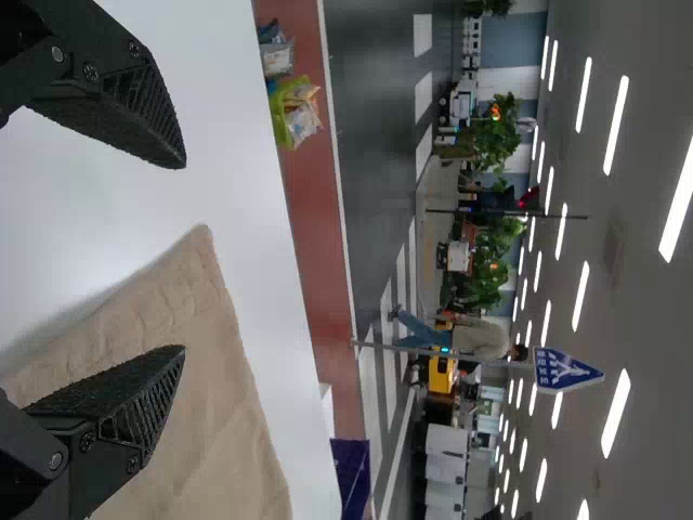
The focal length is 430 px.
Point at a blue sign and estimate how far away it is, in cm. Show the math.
Location: (565, 369)
Endpoints: (535, 369), (600, 369)
Size in the image = 600 − 535 = 65 px
Real size ≈ 47.8 cm
Distance from the camera = focal length × real size ÷ size in the image = 430 × 47.8 ÷ 65 = 316.2 cm
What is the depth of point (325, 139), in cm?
295.7
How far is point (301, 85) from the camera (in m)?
1.984
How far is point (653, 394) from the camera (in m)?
3.975
